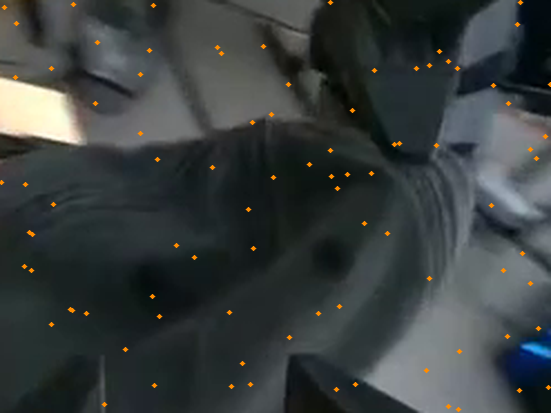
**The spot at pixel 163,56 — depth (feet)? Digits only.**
9.2

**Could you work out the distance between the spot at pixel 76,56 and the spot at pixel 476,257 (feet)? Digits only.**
6.7

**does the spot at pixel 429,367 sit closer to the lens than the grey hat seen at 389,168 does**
No.

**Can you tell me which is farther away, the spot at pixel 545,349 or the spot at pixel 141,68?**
spot at pixel 545,349

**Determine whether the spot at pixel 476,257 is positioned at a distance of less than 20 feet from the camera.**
Yes.

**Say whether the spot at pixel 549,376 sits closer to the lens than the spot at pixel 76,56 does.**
No.

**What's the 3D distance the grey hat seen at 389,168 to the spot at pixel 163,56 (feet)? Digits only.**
8.9

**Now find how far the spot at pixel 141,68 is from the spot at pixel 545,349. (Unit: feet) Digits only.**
5.7

